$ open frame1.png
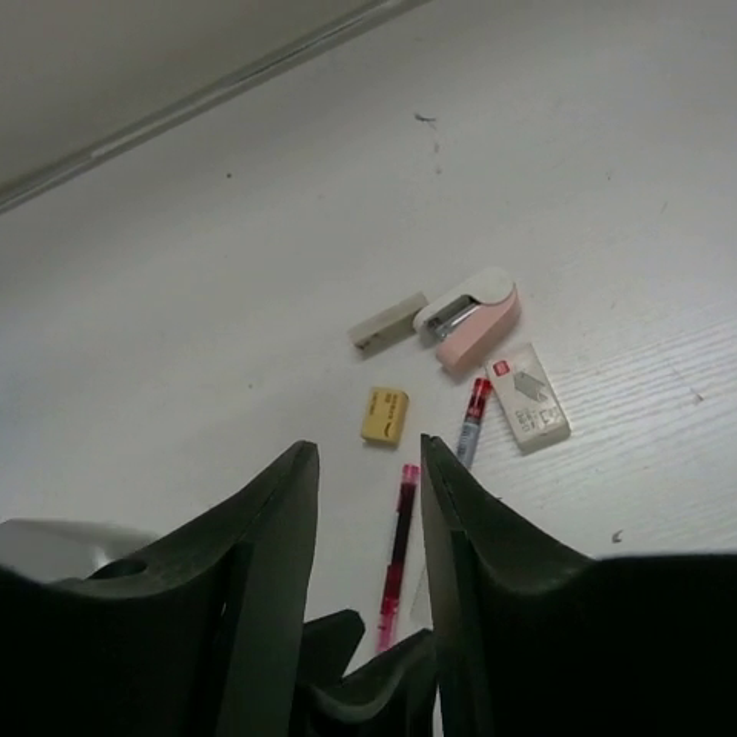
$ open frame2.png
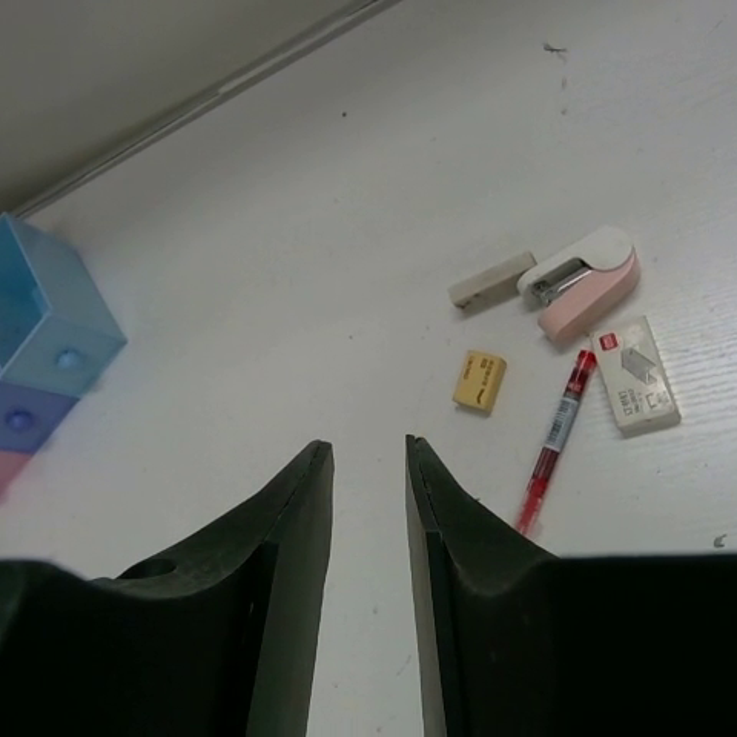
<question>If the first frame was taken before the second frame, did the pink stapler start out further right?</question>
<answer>No.</answer>
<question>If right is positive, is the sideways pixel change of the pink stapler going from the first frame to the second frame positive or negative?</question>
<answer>Positive.</answer>
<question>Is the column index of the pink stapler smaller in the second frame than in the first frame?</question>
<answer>No.</answer>
